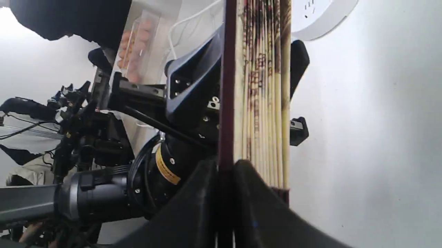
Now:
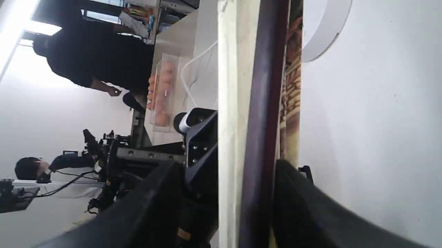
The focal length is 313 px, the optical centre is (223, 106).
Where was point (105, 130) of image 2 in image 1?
[64, 83]
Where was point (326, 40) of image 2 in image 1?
[332, 21]
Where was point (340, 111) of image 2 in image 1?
[334, 92]
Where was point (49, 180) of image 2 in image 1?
[1, 123]
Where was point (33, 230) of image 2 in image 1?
out of view
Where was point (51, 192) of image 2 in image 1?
[4, 136]
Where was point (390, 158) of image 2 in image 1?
[377, 140]
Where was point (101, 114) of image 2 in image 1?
[61, 65]
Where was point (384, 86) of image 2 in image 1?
[383, 74]
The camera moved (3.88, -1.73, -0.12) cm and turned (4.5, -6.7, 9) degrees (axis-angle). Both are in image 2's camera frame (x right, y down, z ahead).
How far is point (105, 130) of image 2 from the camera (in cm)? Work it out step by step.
Match in image 1: (64, 83)
Lens distortion: small
Corrected for the turn = (64, 83) rotated by (-4.5, 6.7, -9) degrees = (108, 129)
Disparity in x = 108 − 105 = 3 px, too small to triangulate
Depth ≈ 344.2 cm
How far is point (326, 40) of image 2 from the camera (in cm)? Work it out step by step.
Match in image 1: (332, 21)
Lens distortion: small
Corrected for the turn = (332, 21) rotated by (-4.5, 6.7, -9) degrees = (359, 24)
Disparity in x = 359 − 326 = 33 px
Pixels from centre = 359 − 223 = 136 px
Depth = (focal length × move right − pixels from centre × move ahead) ÷ disparity = (313 × 3.88 − 136 × (-0.12)) ÷ 33 = (1214.44 − (-16.32)) ÷ 33 = 1230.76 ÷ 33 = 37.3 cm
